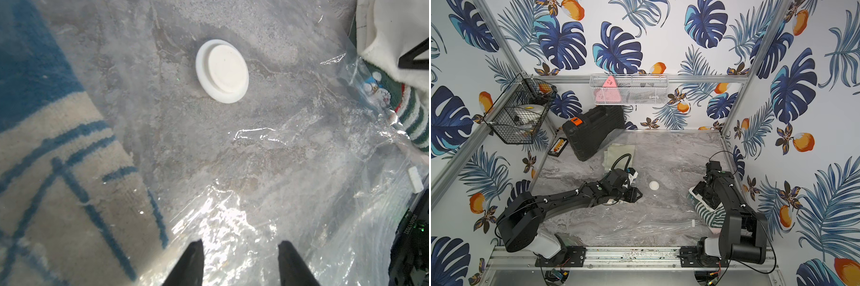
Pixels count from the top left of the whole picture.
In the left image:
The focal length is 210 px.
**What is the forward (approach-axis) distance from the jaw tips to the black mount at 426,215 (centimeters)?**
That'd be 19.3 centimeters.

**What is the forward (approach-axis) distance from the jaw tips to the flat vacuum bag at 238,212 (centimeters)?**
That'd be 7.7 centimeters.

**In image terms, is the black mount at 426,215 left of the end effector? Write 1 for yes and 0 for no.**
0

